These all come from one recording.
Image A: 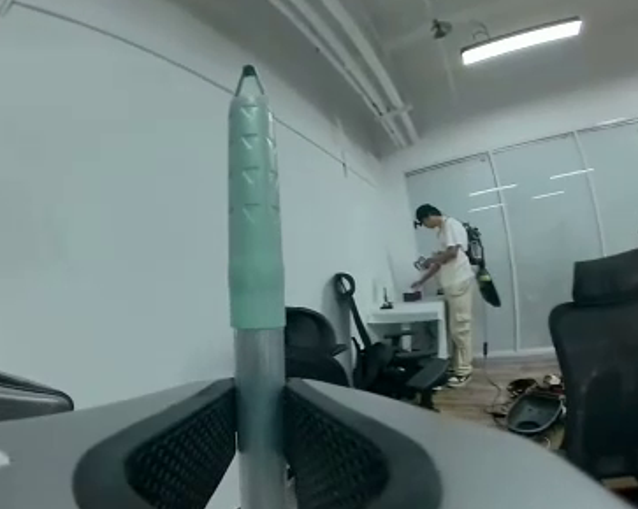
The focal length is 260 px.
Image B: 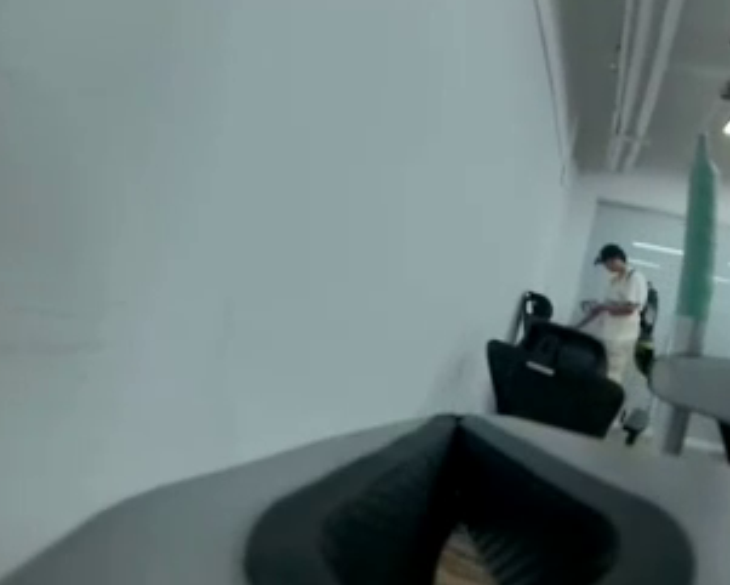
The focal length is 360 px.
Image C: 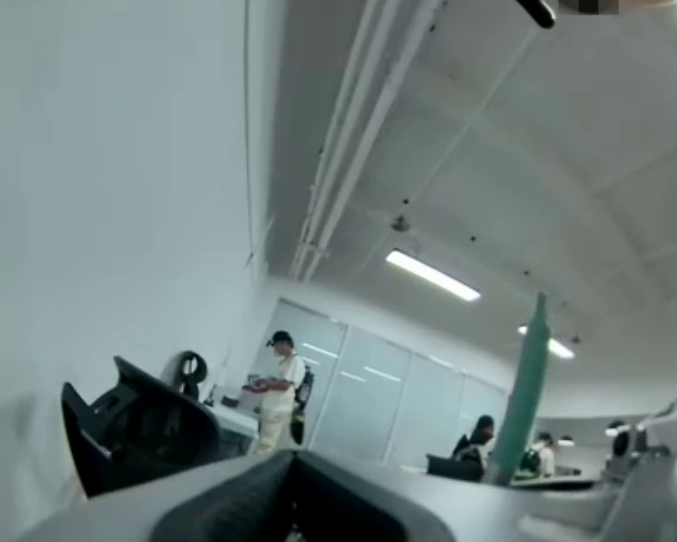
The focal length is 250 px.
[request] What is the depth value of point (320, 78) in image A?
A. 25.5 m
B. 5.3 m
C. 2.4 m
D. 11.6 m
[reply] C
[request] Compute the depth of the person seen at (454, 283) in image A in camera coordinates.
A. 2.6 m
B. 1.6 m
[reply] A
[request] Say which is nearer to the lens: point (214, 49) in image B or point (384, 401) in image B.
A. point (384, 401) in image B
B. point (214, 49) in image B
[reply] B
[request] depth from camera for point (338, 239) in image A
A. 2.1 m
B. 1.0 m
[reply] A
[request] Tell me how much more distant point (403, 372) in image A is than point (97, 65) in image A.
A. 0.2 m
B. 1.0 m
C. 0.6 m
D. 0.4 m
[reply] B
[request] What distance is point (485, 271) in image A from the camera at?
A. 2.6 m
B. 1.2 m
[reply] A
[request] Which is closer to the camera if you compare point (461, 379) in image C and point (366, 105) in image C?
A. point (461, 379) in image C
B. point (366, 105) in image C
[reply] B
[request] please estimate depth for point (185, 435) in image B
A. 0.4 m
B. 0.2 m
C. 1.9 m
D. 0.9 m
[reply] A
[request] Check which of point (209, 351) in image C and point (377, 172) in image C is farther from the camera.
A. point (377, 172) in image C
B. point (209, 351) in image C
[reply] A
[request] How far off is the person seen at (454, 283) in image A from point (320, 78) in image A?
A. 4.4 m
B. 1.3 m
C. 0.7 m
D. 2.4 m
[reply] D
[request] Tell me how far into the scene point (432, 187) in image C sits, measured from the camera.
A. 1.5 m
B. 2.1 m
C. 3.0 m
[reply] C
